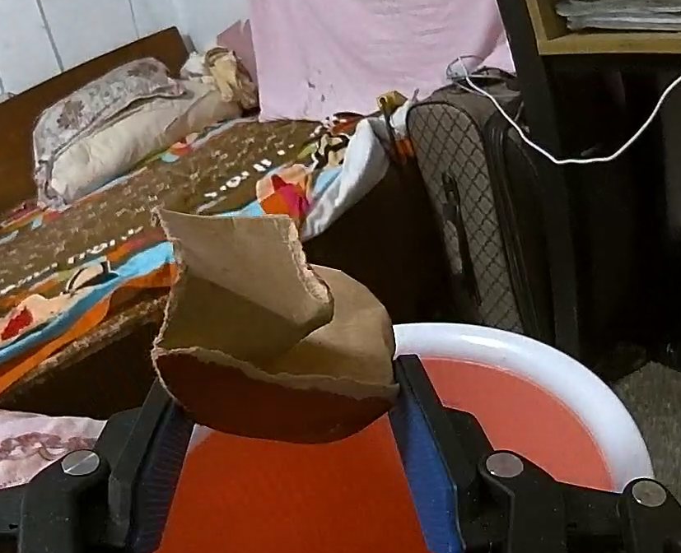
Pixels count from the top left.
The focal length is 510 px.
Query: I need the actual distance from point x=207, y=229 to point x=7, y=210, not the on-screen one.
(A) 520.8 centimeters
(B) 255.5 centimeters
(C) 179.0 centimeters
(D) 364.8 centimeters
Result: (B)
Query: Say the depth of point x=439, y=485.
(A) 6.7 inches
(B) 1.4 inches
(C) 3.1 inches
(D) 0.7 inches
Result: (C)
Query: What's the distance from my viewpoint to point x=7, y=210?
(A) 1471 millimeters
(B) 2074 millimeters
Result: (B)
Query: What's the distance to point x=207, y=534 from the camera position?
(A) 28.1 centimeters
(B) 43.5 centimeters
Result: (A)
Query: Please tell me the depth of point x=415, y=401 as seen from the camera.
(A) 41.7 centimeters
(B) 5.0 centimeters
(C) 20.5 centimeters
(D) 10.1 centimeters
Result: (D)
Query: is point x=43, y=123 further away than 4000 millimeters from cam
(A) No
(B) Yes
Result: (A)
